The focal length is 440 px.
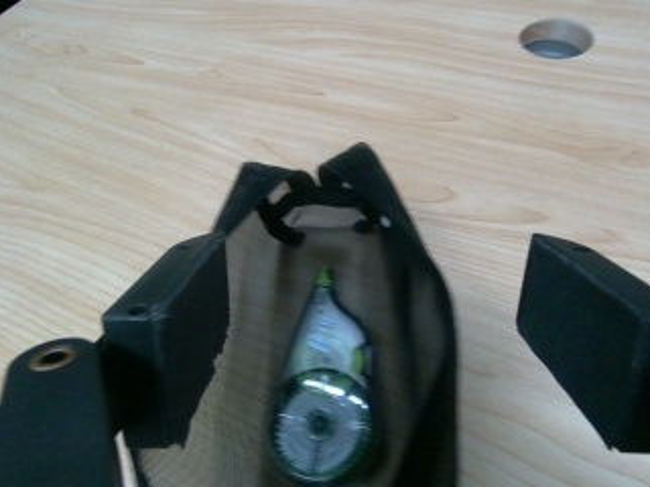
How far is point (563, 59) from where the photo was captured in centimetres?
30.4

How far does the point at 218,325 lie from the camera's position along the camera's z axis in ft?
0.30

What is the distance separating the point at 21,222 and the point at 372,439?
0.892 ft

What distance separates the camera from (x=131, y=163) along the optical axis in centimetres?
31.5

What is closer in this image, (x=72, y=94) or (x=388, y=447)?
(x=388, y=447)

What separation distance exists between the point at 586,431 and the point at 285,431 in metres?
0.12

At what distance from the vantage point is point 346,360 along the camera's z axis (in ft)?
0.65

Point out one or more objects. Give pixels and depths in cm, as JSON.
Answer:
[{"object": "pouch", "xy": [348, 325], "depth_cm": 20.8}, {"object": "correction tape", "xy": [323, 412], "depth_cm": 18.5}]

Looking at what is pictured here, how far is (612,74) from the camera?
290mm

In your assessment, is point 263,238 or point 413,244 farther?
point 263,238

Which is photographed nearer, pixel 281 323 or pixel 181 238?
pixel 281 323

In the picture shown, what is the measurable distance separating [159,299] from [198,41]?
1.251 feet

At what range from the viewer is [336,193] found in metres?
0.22

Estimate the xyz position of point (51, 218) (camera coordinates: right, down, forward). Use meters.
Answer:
(-0.184, -0.017, 0.298)

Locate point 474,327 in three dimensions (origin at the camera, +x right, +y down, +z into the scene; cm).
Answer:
(7.2, 4.0, 21.1)

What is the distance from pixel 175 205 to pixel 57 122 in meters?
0.16

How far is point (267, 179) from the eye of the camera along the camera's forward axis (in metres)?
0.19

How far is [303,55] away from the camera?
35.5 centimetres
